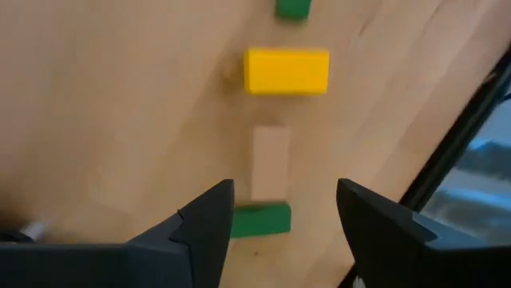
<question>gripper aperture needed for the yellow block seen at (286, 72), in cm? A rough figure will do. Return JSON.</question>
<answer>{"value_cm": 3}</answer>
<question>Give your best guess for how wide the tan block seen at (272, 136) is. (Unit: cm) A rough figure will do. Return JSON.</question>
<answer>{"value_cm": 4}</answer>
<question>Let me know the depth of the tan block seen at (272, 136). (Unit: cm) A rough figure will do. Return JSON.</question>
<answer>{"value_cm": 24}</answer>
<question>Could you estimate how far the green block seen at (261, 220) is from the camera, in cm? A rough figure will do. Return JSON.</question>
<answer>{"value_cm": 26}</answer>
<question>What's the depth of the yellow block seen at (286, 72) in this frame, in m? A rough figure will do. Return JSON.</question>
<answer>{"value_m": 0.20}</answer>
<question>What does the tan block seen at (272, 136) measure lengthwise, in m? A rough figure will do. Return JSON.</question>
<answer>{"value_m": 0.08}</answer>
